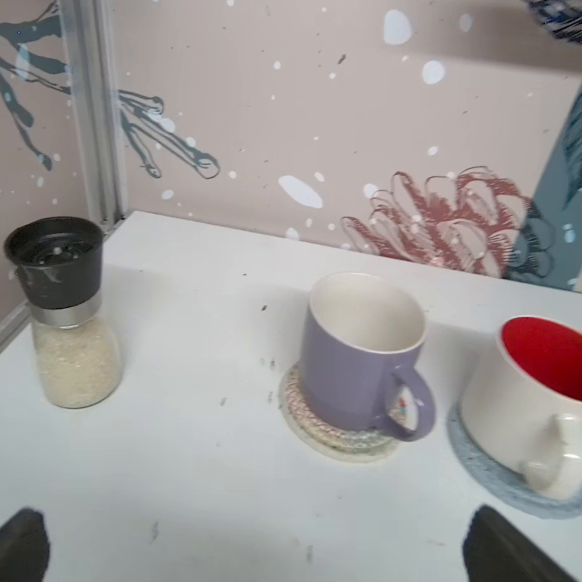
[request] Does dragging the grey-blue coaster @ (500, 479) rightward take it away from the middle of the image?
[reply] yes
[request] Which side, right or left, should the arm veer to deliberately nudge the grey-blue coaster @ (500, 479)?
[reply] right
